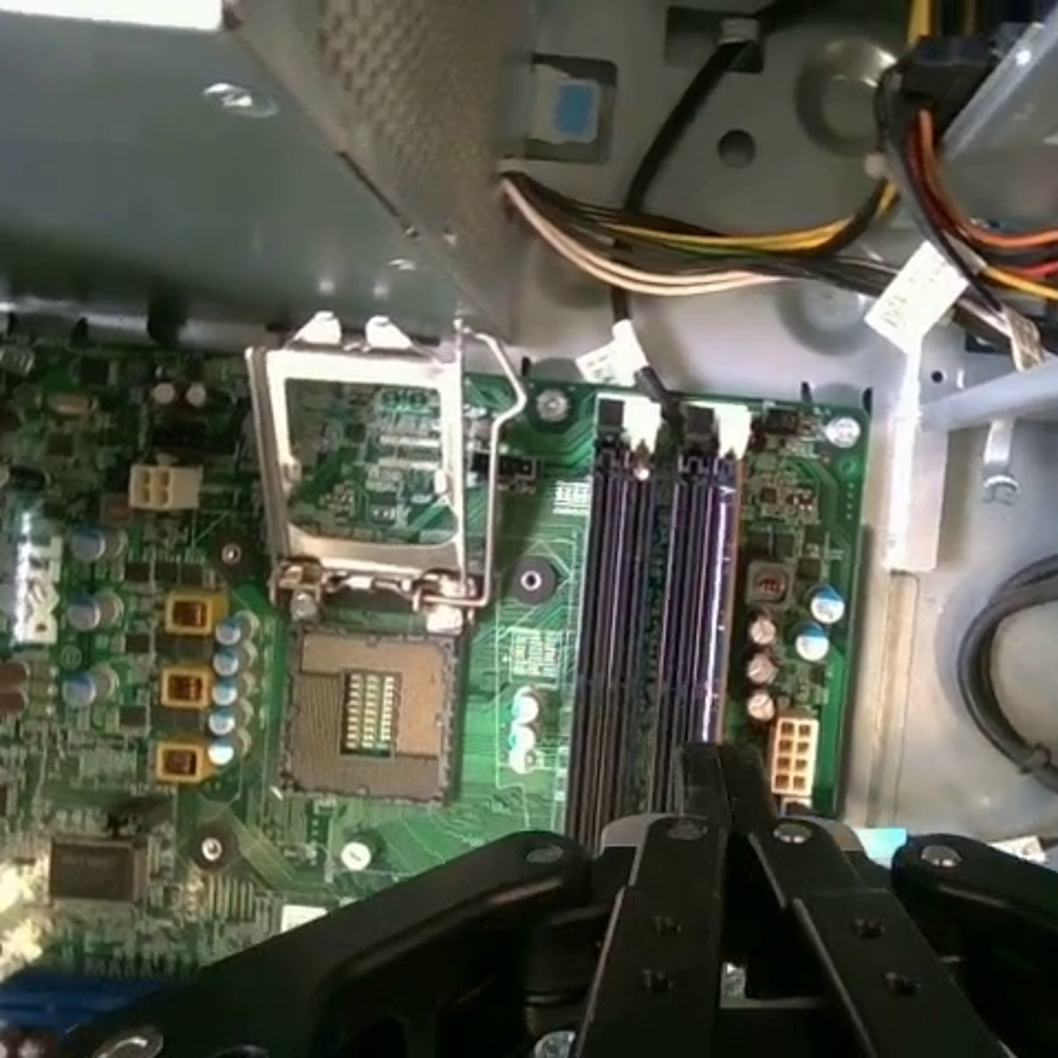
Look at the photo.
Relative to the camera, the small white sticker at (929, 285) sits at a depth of 19 centimetres.
